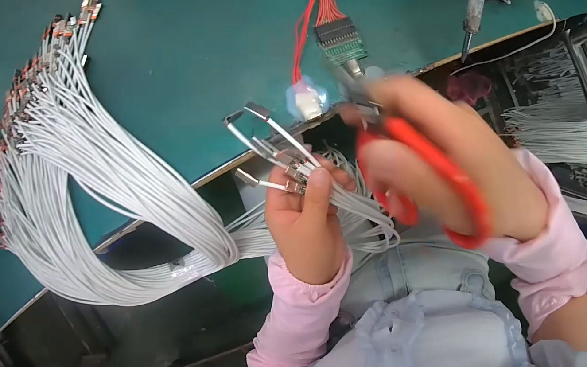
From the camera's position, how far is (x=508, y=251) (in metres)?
0.134

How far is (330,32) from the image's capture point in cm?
20.6

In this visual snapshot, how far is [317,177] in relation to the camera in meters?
0.212

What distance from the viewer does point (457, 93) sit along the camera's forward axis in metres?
0.849

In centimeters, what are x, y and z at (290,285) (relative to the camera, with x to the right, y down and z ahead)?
(-0.4, 9.2, 23.5)

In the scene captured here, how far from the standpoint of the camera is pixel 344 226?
0.390 metres

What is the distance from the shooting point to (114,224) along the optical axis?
249 millimetres

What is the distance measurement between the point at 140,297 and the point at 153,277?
0.037 meters

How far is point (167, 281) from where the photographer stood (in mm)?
343

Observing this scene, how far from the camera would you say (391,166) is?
4.46 inches

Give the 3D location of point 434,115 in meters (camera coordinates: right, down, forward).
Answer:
(0.064, -0.031, 0.109)

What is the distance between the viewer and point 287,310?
0.837 ft

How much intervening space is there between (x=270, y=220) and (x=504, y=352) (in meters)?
0.243

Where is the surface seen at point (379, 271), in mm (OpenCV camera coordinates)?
(116, 121, 346)
